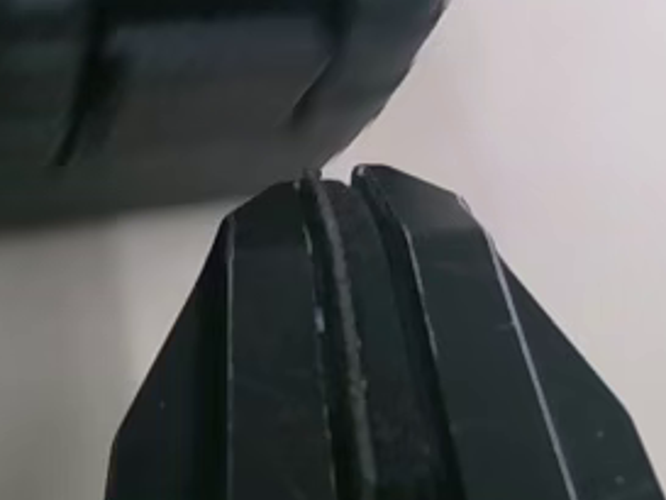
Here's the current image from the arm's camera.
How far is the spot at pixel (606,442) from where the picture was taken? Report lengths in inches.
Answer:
2.5 inches
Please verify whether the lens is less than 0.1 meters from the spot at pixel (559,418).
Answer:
yep
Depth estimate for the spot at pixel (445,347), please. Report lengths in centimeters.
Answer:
6.5 centimeters
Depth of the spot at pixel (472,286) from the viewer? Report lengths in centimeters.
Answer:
7.0 centimeters
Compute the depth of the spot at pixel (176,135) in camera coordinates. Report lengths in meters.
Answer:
0.122 meters
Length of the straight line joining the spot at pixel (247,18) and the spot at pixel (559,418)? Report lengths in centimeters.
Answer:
6.3 centimeters
